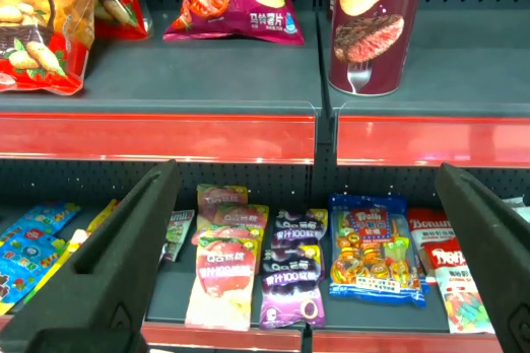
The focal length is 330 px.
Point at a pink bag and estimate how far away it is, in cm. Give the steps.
Pixel: (232, 18)
Opposite edges: (173, 22), (297, 22)
Size in pixels = 297 - 173 = 124 px
Real size ≈ 14.8 cm
Distance = focal length × real size / size in pixels = 330 × 14.8 / 124 = 39.4 cm
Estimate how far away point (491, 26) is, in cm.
41.8
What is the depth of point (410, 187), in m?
0.713
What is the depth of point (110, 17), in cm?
39.9
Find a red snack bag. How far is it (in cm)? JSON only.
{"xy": [21, 41], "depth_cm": 29.0}
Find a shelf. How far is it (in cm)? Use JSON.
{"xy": [214, 82], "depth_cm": 30.8}
